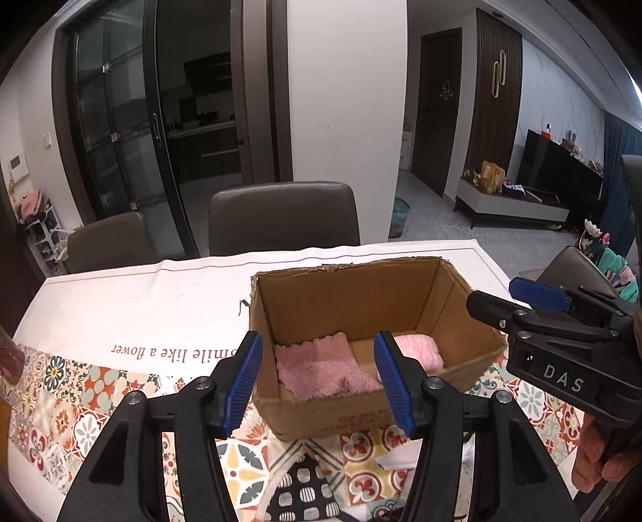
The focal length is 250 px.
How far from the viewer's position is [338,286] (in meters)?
0.286

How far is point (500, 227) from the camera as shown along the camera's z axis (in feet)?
6.863

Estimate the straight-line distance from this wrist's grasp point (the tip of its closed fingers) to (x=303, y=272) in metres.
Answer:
0.143

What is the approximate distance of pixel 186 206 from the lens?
2340mm

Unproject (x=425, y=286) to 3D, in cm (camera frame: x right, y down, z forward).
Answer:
(14.2, 1.7, 30.7)

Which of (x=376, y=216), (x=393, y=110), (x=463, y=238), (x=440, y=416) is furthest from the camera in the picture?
(x=463, y=238)

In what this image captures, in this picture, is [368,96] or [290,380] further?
[368,96]

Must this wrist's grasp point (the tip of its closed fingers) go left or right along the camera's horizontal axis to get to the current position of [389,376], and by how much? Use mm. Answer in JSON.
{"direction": "right", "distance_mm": 30}

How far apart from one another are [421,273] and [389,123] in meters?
1.132

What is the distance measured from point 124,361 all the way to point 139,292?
18.3cm

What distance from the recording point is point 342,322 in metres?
0.328

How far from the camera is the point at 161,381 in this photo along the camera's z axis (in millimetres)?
302

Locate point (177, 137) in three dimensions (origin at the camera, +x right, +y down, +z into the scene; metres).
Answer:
(-1.831, -1.759, 2.477)

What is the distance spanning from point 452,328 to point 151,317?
0.510 metres

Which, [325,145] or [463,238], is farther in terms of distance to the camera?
[463,238]

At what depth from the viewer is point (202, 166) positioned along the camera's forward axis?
9.202ft

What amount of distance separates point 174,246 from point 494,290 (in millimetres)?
1844

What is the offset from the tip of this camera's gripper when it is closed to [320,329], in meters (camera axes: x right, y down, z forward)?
(0.004, 0.043, 0.201)

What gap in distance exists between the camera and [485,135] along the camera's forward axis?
1.743m

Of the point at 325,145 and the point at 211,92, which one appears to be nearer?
the point at 325,145

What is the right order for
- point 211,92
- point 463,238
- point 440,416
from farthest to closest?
point 211,92 > point 463,238 > point 440,416

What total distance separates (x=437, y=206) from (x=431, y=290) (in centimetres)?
247.3

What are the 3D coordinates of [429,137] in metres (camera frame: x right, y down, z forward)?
(1.409, -1.716, 2.567)

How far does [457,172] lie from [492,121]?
28.74 inches

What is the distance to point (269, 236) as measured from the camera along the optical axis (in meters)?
0.587

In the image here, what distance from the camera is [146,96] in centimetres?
84.1

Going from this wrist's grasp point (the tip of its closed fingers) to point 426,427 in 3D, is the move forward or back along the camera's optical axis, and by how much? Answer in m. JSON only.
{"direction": "back", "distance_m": 0.066}
